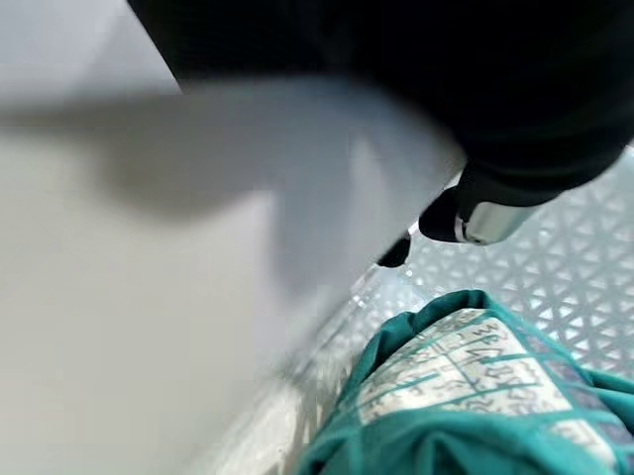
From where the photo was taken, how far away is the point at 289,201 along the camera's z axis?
6.2 cm

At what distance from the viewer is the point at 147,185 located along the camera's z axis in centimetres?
5.2

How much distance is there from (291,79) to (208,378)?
0.286 feet

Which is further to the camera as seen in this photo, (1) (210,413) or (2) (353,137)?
(1) (210,413)

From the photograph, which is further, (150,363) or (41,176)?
(150,363)

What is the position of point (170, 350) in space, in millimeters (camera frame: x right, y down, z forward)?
(-43, 27, 87)

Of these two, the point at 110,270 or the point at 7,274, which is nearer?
the point at 7,274

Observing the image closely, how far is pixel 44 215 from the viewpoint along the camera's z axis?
0.064 m

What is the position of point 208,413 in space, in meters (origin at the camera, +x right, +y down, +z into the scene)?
(-0.035, 0.047, 0.094)

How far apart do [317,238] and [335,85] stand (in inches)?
1.42

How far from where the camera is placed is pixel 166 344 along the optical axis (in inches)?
2.88

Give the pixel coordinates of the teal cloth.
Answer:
[467, 397]

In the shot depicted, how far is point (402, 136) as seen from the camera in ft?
0.227

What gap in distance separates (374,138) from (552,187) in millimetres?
44

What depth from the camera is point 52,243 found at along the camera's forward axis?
0.063 meters

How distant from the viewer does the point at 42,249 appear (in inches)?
2.43

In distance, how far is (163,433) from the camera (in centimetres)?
8.7

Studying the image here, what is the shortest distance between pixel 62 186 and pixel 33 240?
13 millimetres
